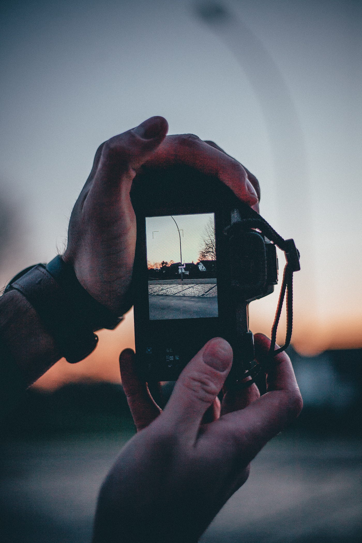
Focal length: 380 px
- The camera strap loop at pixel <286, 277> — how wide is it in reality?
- 10 millimeters
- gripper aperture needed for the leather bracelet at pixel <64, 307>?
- 36 millimeters
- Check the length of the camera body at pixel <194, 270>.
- 125 millimeters
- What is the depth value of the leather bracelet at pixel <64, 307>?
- 252 millimeters
